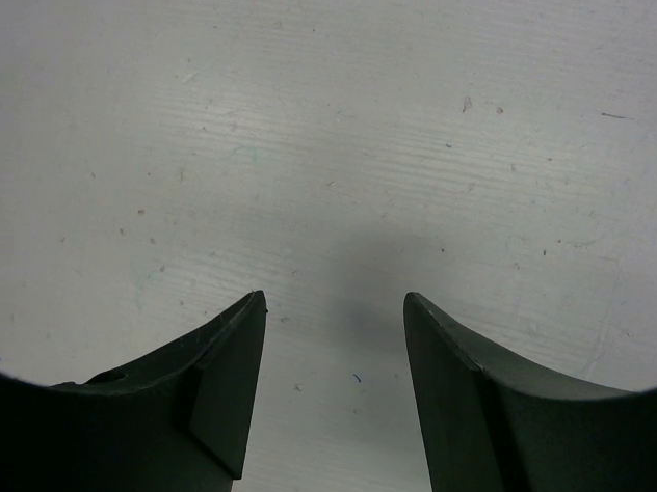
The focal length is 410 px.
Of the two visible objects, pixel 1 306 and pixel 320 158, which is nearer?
pixel 320 158

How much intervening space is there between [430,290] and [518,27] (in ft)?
0.408

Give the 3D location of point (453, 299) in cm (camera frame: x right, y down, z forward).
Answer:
(6.0, 2.6, 19.4)

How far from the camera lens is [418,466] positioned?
20.4 cm

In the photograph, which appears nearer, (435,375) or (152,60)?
(435,375)

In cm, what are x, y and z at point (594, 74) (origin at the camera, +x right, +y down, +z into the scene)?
(11.6, -7.5, 17.6)

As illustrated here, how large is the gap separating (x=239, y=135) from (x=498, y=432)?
179 mm

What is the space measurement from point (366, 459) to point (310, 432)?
0.105 ft

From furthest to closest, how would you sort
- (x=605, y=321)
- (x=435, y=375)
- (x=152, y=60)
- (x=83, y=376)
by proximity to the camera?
(x=83, y=376), (x=152, y=60), (x=605, y=321), (x=435, y=375)

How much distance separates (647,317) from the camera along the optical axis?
0.592ft

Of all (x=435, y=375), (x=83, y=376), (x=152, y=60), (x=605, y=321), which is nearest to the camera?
(x=435, y=375)

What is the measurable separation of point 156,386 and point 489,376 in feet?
0.188

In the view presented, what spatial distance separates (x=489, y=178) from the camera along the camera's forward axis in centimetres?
18.7

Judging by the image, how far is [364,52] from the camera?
0.191 m

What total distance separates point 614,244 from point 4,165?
1.029ft

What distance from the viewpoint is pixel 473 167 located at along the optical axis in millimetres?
187

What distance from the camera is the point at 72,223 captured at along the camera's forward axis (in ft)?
0.731

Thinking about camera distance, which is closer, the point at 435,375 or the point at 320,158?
the point at 435,375

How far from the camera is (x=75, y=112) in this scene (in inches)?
8.54

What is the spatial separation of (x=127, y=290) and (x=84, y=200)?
2.08 inches

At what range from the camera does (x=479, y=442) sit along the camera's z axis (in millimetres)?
71

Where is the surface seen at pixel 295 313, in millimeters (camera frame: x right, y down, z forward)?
(-17, 34, 207)

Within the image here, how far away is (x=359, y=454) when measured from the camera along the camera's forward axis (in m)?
0.208
